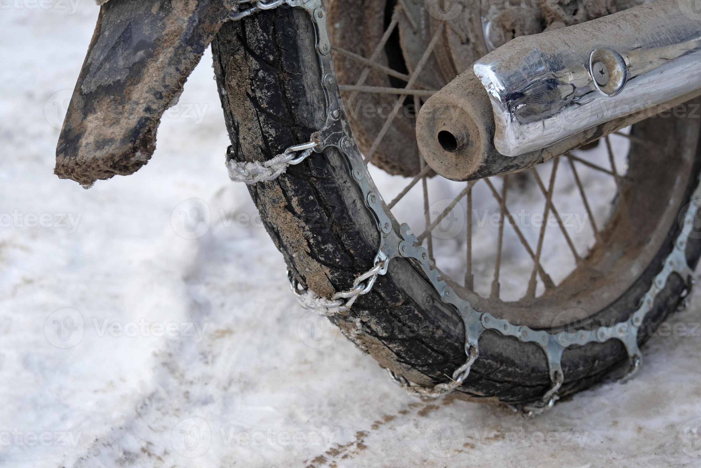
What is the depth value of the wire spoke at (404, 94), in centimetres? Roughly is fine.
79
